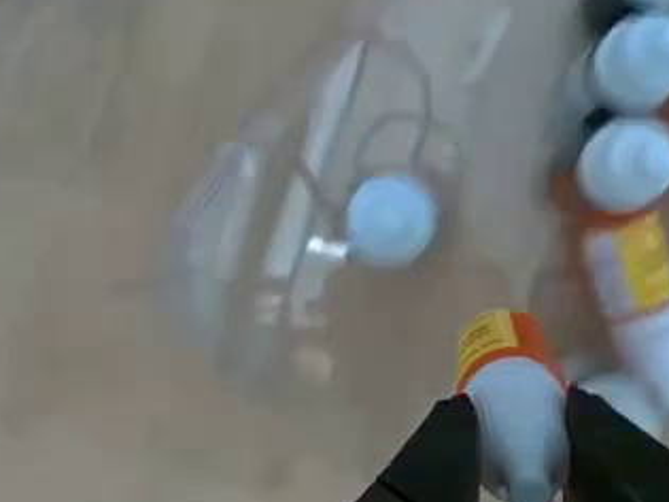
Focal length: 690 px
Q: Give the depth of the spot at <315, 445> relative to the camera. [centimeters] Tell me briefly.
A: The z-distance from the camera to the spot at <315, 445> is 17.5cm.
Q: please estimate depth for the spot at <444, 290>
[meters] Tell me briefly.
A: Looking through the camera, the spot at <444, 290> is about 0.170m away.
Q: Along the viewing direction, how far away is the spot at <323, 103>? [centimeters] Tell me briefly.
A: In this image, the depth of the spot at <323, 103> is roughly 17.1cm.
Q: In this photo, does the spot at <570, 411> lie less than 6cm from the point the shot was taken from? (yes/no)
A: no
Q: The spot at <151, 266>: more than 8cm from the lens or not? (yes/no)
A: yes
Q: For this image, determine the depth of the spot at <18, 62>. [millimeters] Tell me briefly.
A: The depth of the spot at <18, 62> is 177mm.
